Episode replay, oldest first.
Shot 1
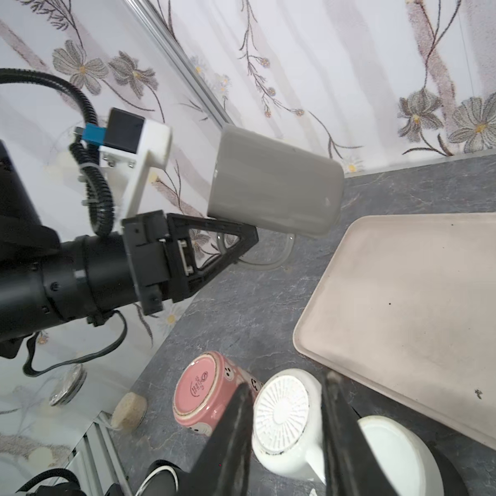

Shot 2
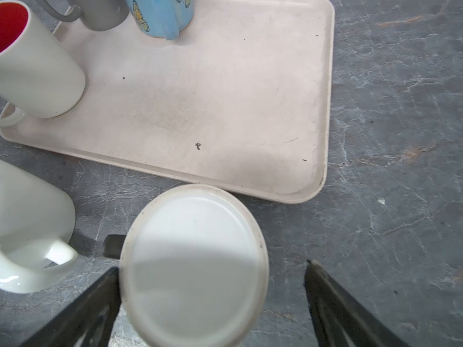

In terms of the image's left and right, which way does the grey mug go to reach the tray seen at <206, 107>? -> right
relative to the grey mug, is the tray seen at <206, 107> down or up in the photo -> down
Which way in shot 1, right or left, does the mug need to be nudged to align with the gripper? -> right
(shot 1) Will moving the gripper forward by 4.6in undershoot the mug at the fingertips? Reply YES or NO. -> YES
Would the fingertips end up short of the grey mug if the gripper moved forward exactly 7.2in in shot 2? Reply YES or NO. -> YES
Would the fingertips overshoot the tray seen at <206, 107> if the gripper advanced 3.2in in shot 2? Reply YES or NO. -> NO
